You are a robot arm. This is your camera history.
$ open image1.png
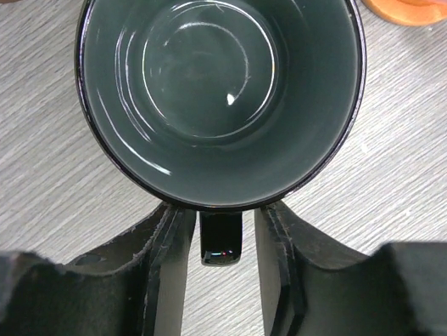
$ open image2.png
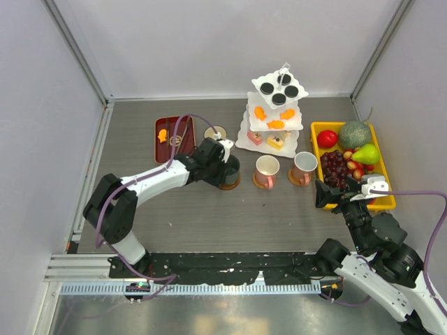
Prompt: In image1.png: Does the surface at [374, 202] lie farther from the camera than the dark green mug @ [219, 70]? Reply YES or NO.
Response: YES

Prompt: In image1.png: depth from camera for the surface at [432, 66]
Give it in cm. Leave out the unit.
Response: 20.2

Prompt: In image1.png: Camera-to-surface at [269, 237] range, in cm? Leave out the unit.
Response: 10.1

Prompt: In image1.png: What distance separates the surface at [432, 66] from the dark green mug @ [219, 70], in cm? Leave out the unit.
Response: 15.5

